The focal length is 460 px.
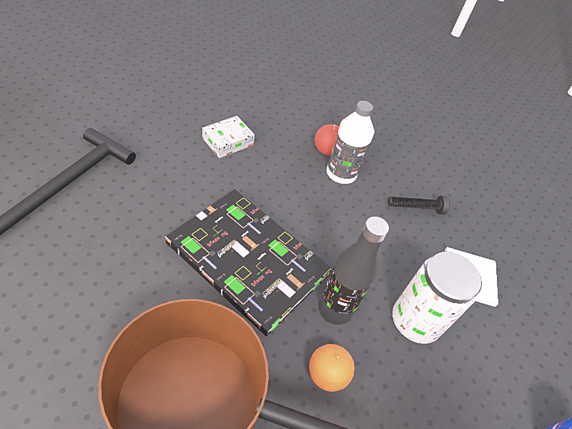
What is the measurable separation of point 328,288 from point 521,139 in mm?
743

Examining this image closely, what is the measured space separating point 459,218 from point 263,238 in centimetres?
41.7

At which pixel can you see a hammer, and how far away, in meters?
[67, 176], 0.830 meters

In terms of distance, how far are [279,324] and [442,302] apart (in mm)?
253

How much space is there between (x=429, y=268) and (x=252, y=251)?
29.6cm

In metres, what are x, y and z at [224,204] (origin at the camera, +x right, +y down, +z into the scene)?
(-0.113, -0.018, 0.848)

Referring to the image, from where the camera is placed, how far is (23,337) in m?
0.665

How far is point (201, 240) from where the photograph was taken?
792 millimetres

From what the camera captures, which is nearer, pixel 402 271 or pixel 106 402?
pixel 106 402

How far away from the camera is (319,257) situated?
83.1 cm

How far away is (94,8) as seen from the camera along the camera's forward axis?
1.219 meters

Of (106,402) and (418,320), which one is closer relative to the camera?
(106,402)

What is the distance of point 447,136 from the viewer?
3.622 feet

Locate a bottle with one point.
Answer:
(351, 144)

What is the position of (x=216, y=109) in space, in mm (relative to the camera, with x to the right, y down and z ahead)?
(-158, -239, 1041)

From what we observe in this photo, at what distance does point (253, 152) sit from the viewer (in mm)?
972

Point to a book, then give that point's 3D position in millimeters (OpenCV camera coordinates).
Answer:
[249, 259], at (-63, 77, 782)

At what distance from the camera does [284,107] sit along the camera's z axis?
1081 millimetres

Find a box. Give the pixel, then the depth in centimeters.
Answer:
[228, 136], 94.6 centimeters

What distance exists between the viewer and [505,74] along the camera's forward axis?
1.326 metres

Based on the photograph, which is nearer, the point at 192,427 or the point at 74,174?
the point at 192,427
